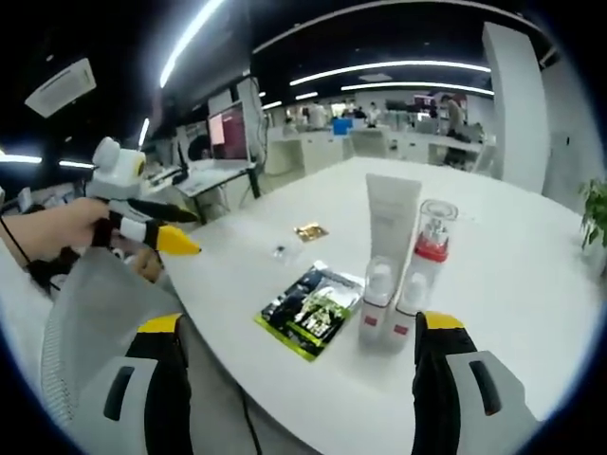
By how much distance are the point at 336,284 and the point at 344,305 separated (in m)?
0.047

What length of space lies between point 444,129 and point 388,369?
468.0 cm

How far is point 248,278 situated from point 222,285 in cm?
5.6

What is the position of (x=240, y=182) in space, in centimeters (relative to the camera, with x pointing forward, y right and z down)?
(103.9, -32.5, -24.9)

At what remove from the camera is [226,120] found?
0.678 meters

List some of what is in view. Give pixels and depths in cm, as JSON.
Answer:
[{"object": "red-collared pump bottle", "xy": [432, 245], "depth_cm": 16.6}, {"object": "green packet", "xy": [310, 310], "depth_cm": 28.1}, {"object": "tall tube", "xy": [391, 220], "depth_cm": 19.7}]

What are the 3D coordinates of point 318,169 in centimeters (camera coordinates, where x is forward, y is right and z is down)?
(299.0, 27.3, -90.9)

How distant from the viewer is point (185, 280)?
385 mm

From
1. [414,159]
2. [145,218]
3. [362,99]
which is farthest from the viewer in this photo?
[362,99]

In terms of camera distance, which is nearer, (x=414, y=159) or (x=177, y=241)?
(x=177, y=241)

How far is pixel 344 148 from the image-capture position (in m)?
2.495

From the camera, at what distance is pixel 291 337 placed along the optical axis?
0.244 m

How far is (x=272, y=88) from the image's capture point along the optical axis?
424.4 cm

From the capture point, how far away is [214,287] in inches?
14.01

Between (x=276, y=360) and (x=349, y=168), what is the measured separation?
36.88 inches

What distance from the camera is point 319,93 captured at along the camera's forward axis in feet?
14.341

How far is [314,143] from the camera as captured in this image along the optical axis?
2.817m

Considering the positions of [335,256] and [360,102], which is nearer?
[335,256]
